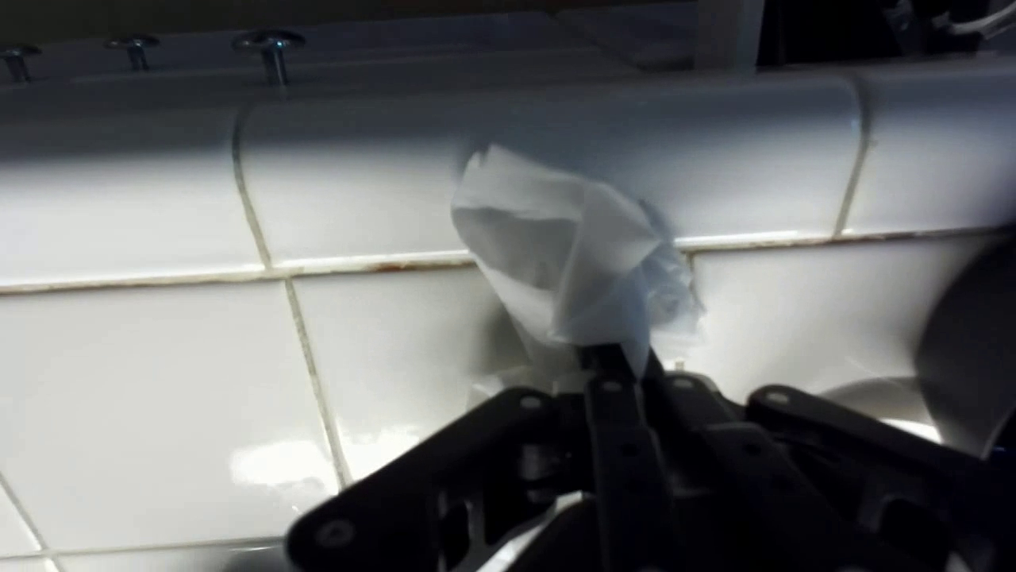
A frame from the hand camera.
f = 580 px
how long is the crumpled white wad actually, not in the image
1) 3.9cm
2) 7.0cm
2
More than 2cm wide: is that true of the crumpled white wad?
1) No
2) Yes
2
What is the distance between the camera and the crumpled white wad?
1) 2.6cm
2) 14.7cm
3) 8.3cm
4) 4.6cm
2
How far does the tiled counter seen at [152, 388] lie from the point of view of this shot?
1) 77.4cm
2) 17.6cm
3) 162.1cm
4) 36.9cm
2
